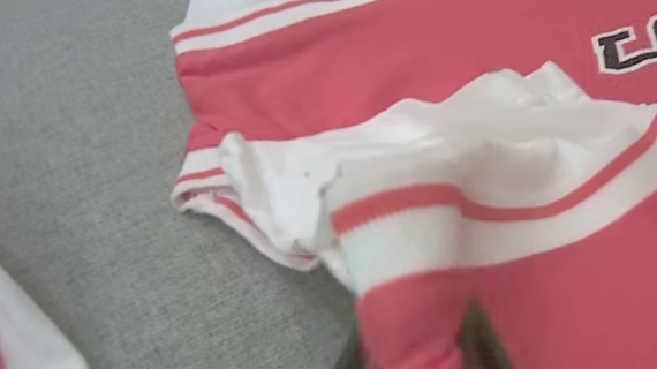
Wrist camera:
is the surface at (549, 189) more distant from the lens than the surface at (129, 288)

No

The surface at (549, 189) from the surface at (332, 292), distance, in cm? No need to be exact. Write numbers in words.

Seven centimetres

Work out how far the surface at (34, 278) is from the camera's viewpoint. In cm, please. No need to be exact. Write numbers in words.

Eighteen centimetres

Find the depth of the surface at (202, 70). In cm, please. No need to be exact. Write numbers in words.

Twenty-three centimetres

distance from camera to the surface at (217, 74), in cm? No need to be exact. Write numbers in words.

Twenty-three centimetres

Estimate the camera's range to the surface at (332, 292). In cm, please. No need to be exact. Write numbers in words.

Sixteen centimetres

